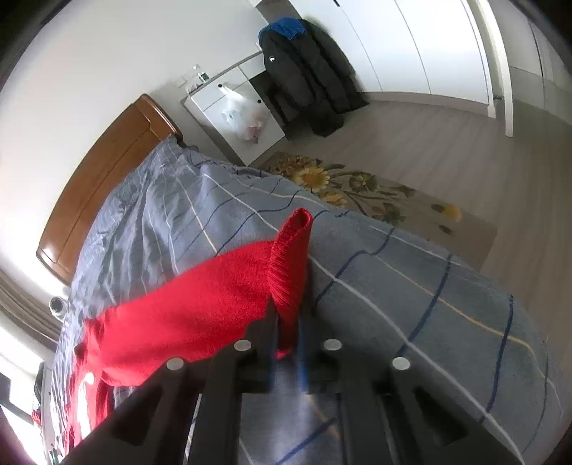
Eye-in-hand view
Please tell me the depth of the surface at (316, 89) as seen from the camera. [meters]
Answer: 1.19 m
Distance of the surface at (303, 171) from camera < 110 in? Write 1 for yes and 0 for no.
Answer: 1
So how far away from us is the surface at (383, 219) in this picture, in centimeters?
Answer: 73 cm
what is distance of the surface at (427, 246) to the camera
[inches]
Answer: 5 in
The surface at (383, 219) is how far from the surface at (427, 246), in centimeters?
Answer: 66 cm
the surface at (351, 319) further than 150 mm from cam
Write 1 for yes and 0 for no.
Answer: 0
